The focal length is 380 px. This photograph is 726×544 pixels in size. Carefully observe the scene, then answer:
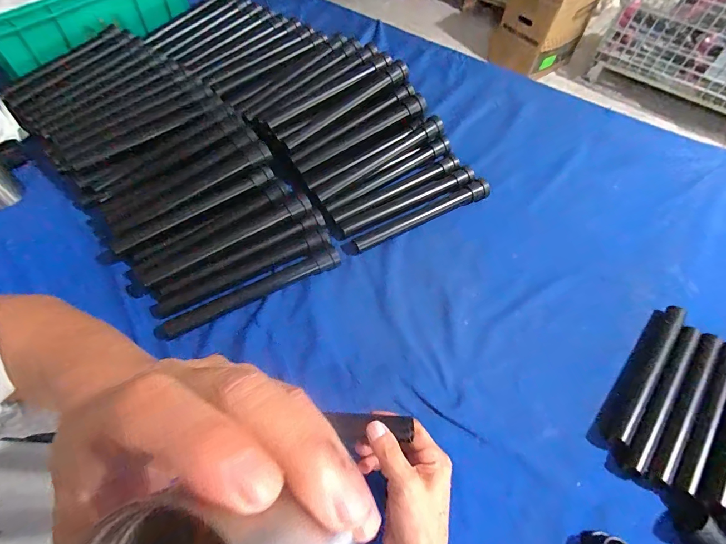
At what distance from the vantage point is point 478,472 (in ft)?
1.399

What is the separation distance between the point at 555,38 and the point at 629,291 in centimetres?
171.5

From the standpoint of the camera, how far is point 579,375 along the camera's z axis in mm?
477

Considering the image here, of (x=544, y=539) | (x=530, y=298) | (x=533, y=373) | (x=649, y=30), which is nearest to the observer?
(x=544, y=539)

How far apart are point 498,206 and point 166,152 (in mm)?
536

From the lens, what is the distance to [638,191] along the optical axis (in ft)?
2.046

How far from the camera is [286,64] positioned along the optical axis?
2.307 ft

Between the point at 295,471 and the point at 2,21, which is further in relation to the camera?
the point at 2,21

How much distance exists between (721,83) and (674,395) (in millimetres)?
1830

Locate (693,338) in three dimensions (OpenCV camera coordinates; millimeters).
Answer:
(424, 85, 485)

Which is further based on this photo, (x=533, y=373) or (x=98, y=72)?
(x=98, y=72)

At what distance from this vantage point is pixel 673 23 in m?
1.563

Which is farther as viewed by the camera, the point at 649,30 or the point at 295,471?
the point at 649,30

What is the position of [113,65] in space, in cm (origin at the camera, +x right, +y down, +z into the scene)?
(-44.0, -36.4, 66.7)

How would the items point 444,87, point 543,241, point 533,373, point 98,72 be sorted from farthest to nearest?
point 444,87, point 98,72, point 543,241, point 533,373

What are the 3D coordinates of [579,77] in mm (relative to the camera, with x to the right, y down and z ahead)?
(1072, -967, 1876)

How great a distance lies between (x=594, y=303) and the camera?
0.525 meters

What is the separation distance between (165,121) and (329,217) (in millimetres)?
311

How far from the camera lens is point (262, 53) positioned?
28.37 inches

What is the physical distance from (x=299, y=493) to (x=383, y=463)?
0.272 meters

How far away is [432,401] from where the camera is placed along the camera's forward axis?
0.464 m

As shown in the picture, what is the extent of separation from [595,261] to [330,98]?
1.604 ft

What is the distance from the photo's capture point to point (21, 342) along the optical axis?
0.289m
